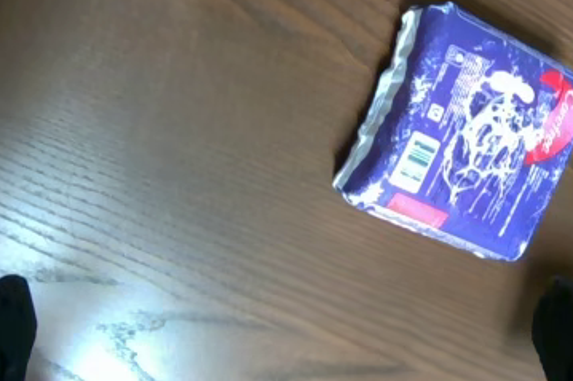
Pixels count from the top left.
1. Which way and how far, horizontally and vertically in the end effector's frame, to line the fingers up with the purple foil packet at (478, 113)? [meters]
Right by 0.114m and down by 0.055m
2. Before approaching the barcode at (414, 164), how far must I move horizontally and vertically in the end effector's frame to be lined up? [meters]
Right by 0.076m and down by 0.079m
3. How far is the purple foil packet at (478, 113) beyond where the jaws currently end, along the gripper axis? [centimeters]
20.2cm
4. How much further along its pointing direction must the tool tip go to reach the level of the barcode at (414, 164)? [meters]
0.185m
